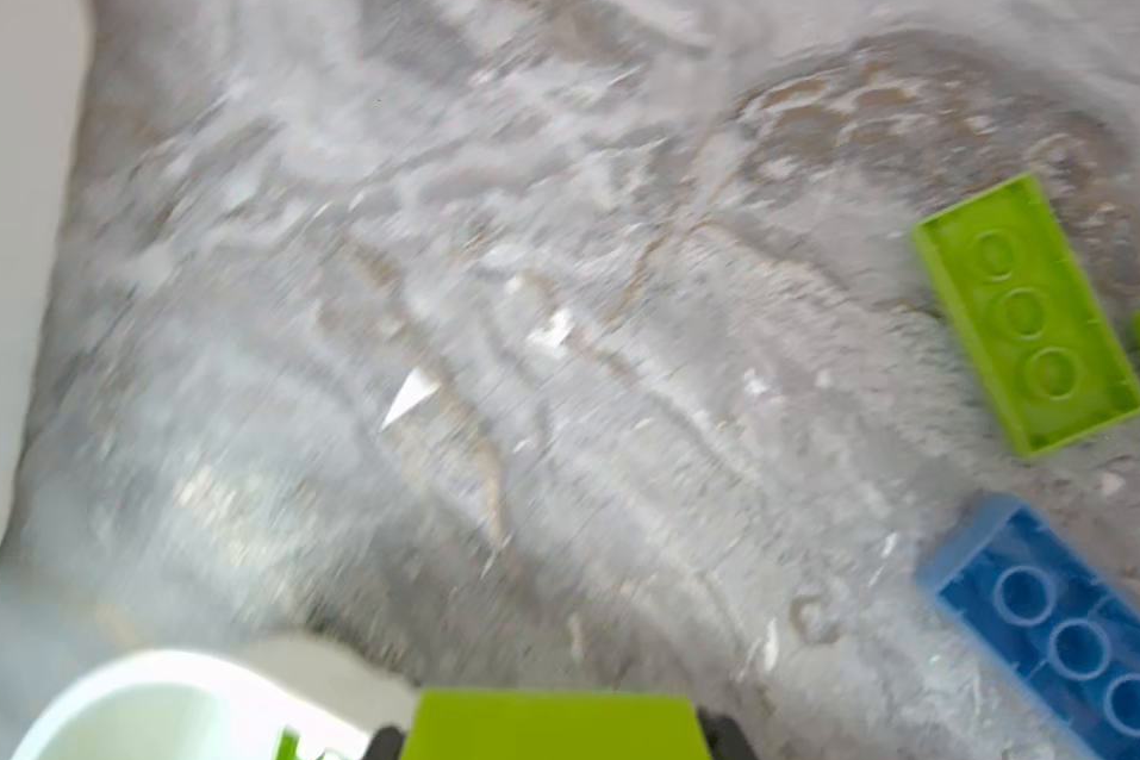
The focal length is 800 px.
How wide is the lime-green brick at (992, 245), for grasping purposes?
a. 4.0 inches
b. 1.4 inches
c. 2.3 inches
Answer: b
